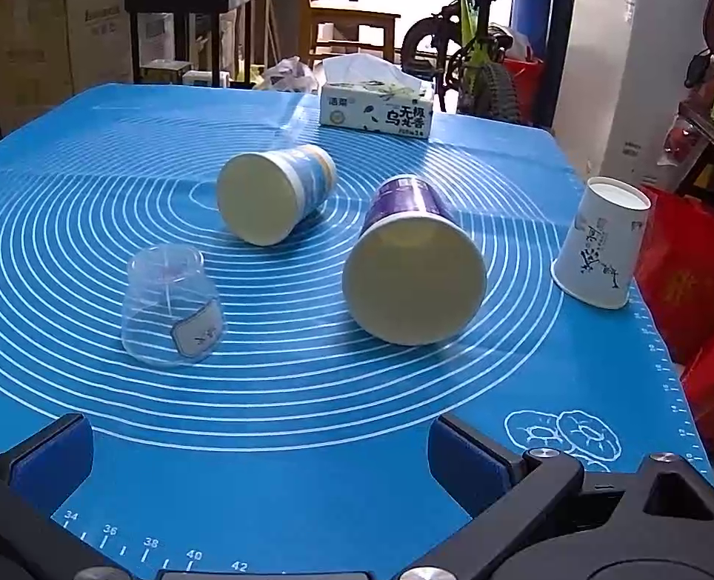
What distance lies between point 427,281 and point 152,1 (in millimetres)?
864

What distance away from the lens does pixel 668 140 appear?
123.5 cm

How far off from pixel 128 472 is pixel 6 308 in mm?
166

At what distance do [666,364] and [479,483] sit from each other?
296mm

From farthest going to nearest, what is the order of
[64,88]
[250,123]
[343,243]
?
[64,88] → [250,123] → [343,243]

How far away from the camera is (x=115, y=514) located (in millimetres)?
212

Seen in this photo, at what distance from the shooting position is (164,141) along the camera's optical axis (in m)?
0.563

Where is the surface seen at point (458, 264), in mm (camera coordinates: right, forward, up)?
(56, 301, 14)

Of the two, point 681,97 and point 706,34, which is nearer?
point 706,34

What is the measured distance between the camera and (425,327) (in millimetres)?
319

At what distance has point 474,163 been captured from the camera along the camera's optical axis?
0.584 m

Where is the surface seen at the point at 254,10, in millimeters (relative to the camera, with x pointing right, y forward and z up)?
(-344, 1824, 1027)

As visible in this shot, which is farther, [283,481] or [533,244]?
[533,244]

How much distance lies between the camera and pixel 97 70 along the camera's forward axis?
3.088 ft

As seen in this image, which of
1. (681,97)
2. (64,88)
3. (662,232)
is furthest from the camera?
(681,97)

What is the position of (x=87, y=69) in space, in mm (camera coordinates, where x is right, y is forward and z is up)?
(-506, 917, 432)

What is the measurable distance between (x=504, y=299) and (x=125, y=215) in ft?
0.995

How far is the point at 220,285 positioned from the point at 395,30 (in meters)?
1.765

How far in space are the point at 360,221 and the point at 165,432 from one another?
250 mm

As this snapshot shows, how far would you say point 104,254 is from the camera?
375 mm

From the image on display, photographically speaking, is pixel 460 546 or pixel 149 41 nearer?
pixel 460 546

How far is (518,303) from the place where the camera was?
378mm

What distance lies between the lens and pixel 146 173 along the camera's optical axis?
49.5 centimetres
